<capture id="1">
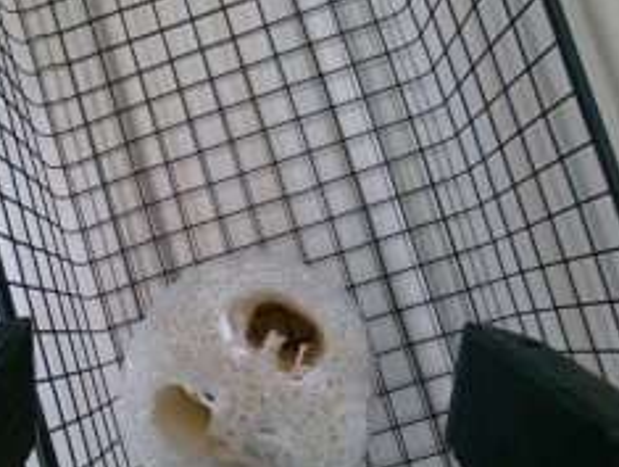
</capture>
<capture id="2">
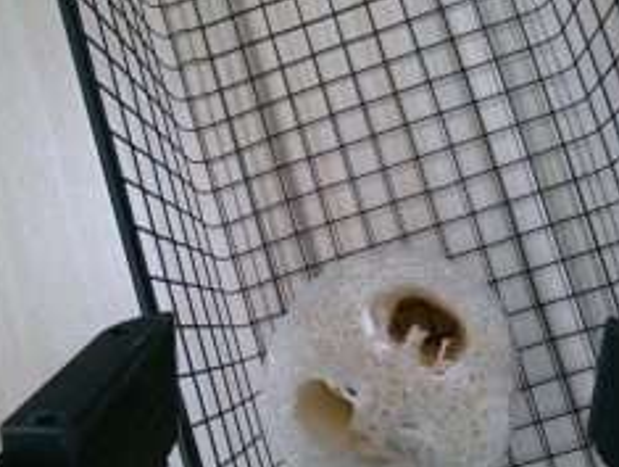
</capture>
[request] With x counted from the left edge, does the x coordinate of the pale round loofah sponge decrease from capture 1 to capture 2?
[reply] no
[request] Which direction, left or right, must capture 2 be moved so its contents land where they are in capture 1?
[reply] left
